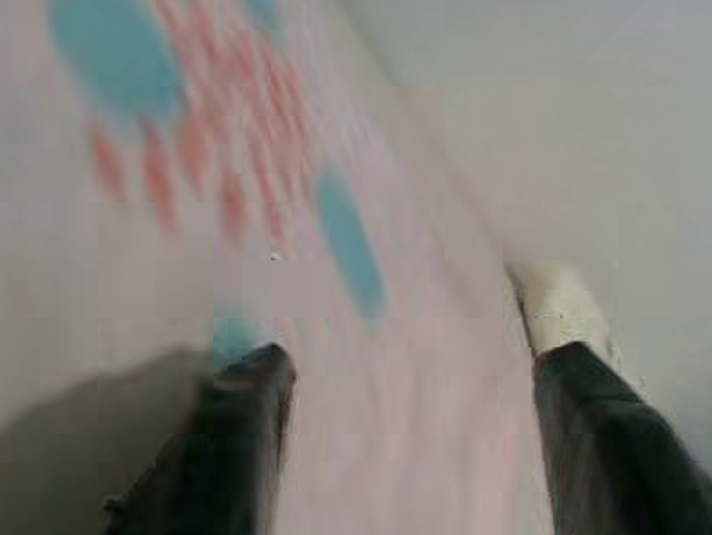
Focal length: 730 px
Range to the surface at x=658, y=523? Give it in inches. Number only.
2.7
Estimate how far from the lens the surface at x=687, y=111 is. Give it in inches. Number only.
34.7
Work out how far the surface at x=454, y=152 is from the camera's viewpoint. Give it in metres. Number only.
0.887
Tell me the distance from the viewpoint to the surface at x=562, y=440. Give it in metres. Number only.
0.093
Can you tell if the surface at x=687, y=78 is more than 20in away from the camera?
Yes
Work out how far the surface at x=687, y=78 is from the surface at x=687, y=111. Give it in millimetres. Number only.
38
